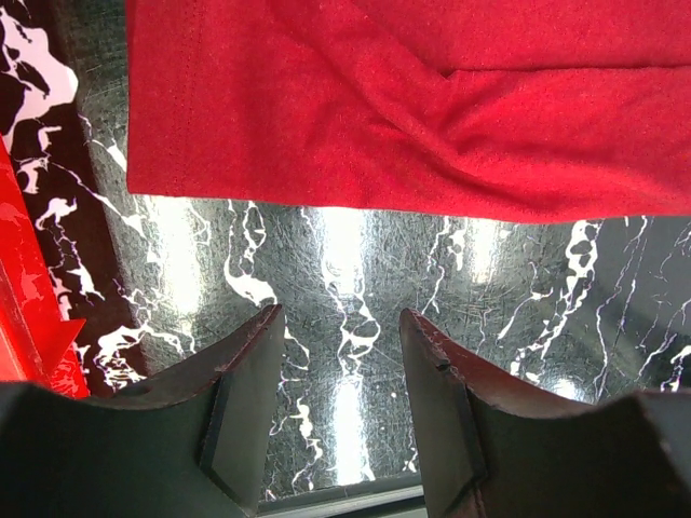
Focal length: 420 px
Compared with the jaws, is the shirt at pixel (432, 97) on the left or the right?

Right

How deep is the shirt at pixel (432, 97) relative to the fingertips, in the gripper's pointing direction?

Roughly 0.121 metres

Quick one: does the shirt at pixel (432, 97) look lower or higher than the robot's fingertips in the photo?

Higher

